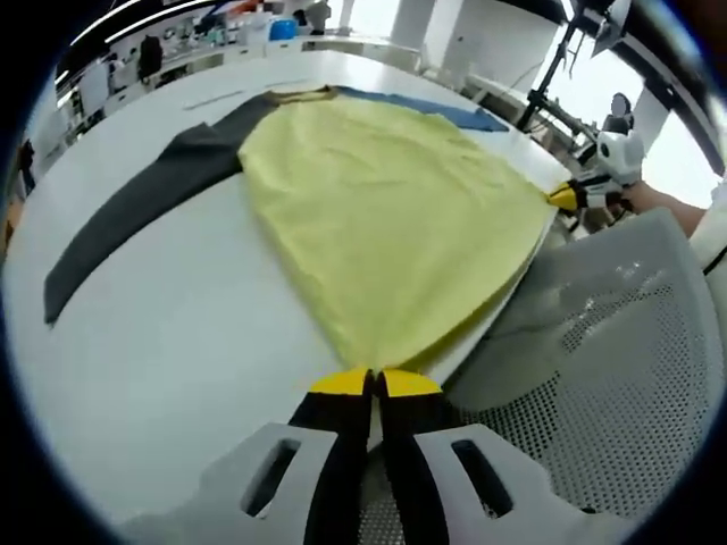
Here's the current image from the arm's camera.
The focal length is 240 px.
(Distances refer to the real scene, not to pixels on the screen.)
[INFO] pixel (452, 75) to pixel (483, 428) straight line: 420 centimeters
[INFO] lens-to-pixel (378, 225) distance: 18 centimeters
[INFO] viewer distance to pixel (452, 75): 273 centimeters
